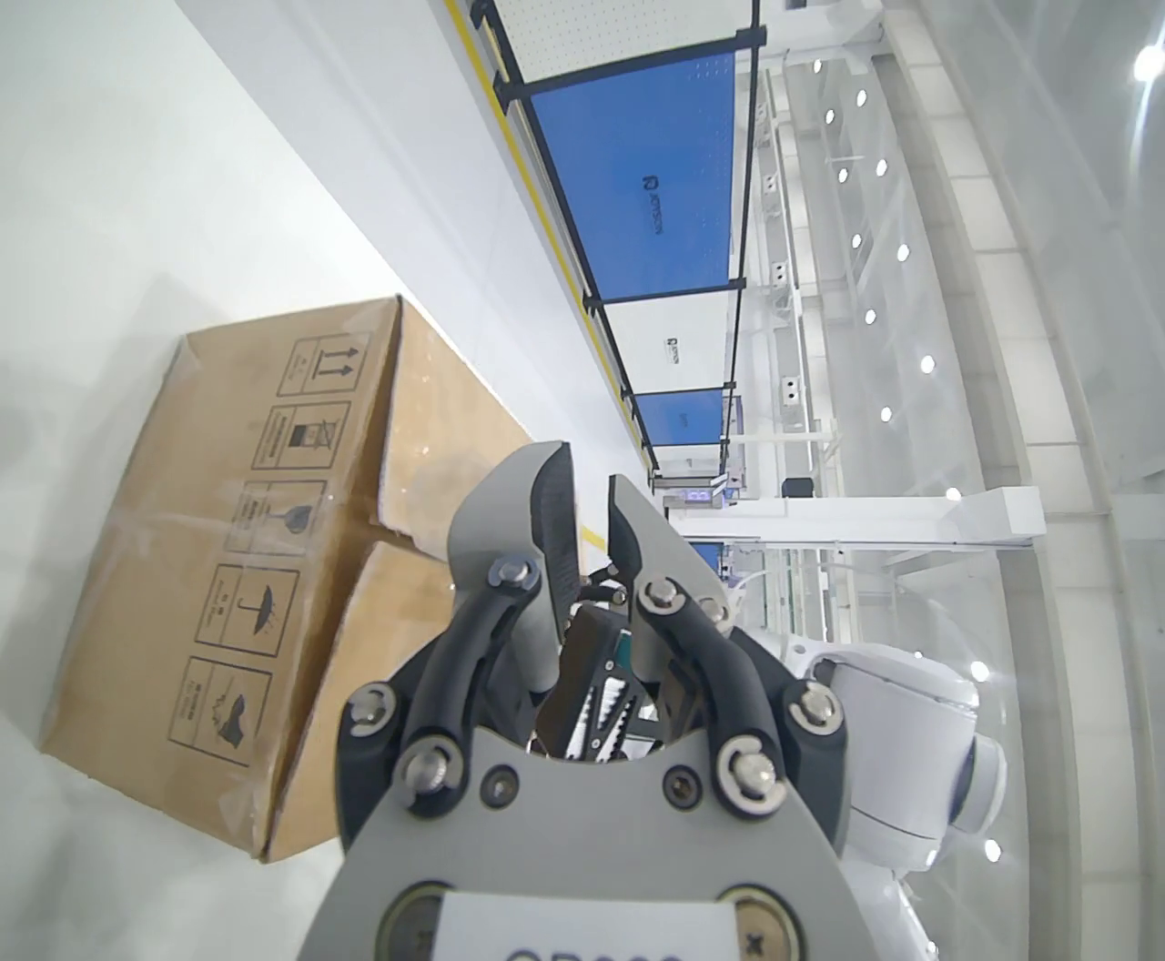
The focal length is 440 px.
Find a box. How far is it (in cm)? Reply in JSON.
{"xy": [227, 546], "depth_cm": 17.7}
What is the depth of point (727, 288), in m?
2.903
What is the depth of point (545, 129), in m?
2.039
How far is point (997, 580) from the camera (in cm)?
463.3
